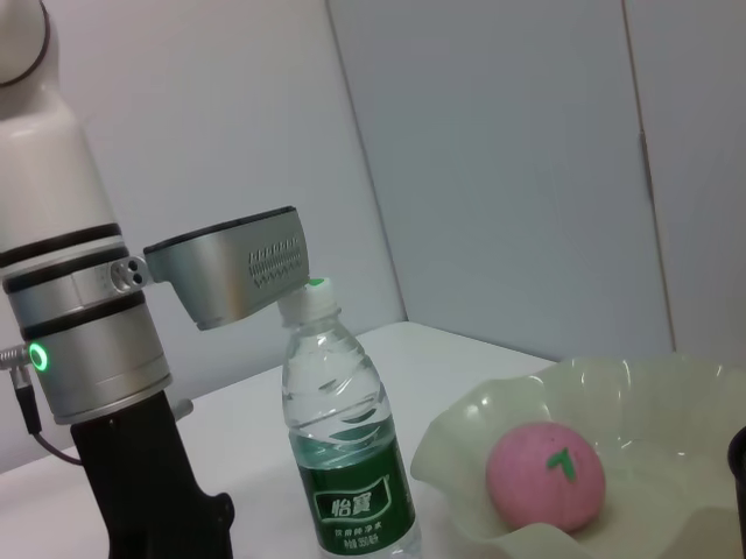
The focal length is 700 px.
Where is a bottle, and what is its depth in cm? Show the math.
Position in the image: (335, 402)
Endpoints: (289, 437), (391, 412)
Size in pixels = √((391 - 289)² + (437 - 412)²) = 105 px
Real size ≈ 5.8 cm
Distance = focal length · real size / size in pixels = 700 · 5.8 / 105 = 38.7 cm
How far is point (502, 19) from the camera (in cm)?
59.4
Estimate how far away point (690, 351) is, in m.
0.526
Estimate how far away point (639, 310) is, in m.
0.559
